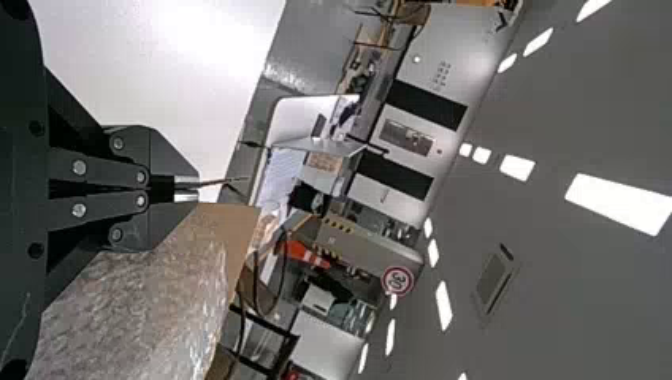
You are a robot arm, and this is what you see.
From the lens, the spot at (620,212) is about 2.43 metres away.
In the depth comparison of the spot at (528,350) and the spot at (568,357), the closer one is the spot at (568,357).
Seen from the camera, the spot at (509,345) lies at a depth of 3.12 metres.
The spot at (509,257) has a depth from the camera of 3.88 metres.
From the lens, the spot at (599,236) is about 2.54 metres away.
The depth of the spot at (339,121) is 1.71 metres.
